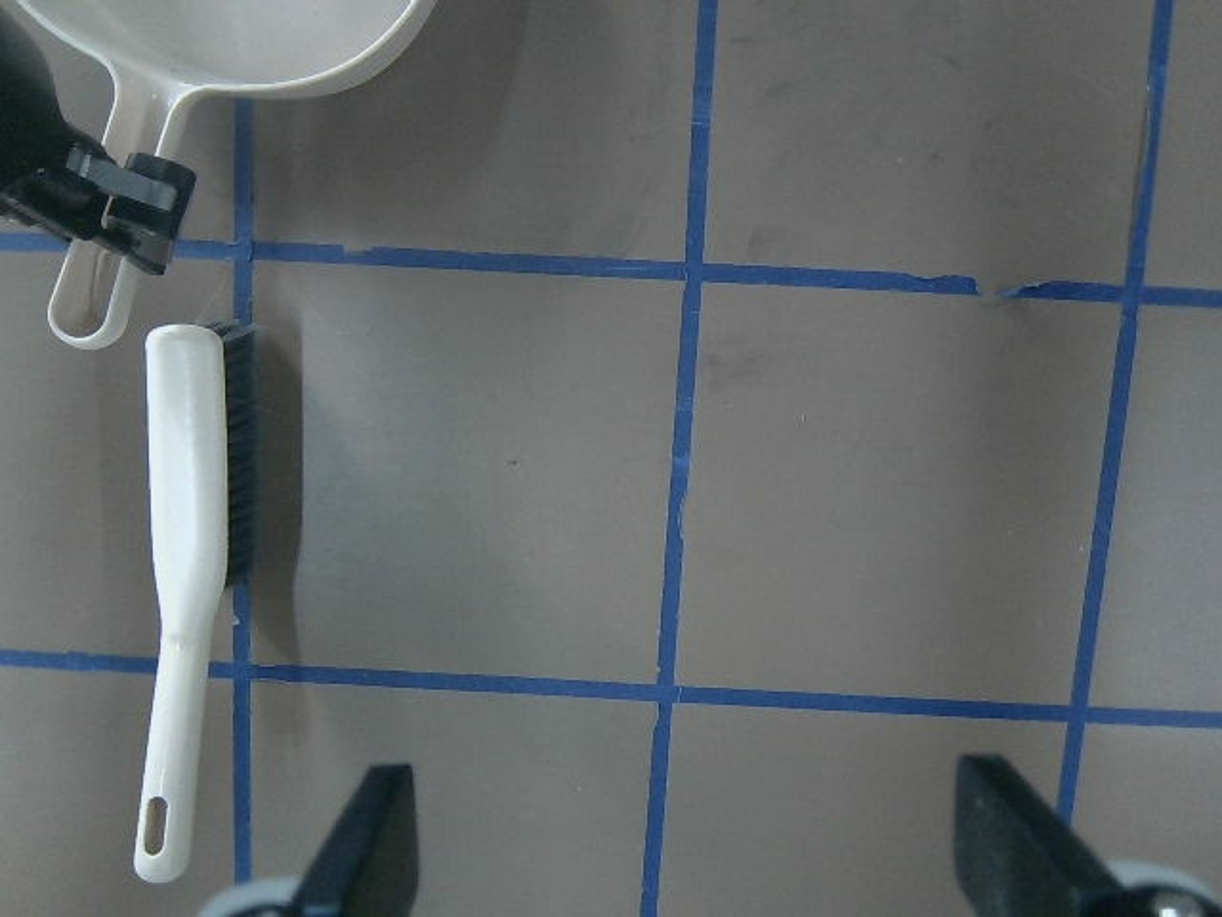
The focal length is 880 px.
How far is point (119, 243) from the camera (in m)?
0.36
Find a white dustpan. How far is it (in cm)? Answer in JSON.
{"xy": [172, 52], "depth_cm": 46.4}
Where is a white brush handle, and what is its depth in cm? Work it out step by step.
Location: (188, 476)
Edges: (176, 876), (189, 326)
Apparent size = √((189 - 176)² + (876 - 326)²) = 550 px
Real size ≈ 27.3 cm
Distance from the camera = focal length · real size / apparent size = 880 · 27.3 / 550 = 43.7 cm
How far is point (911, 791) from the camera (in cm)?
51.4
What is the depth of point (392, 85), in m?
0.47
